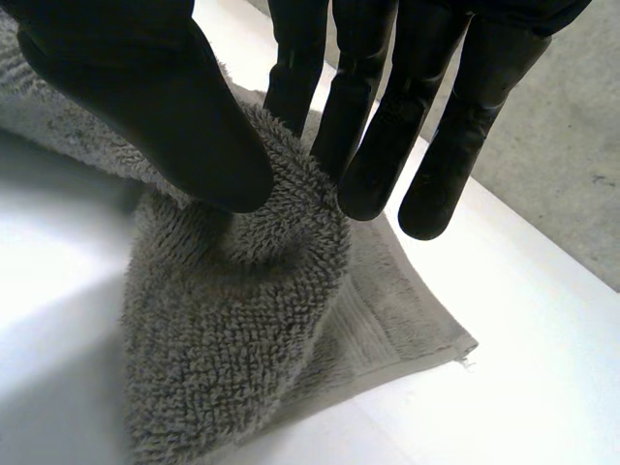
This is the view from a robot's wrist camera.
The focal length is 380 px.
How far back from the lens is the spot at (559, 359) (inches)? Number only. 14.2
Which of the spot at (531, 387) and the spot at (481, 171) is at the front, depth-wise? spot at (531, 387)
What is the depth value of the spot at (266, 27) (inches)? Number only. 27.1
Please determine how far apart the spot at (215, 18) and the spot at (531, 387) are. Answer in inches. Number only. 25.8
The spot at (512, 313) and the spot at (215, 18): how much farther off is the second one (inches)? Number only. 9.6
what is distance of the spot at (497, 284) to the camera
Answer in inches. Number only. 15.6
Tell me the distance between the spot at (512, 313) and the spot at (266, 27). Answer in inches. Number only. 24.2
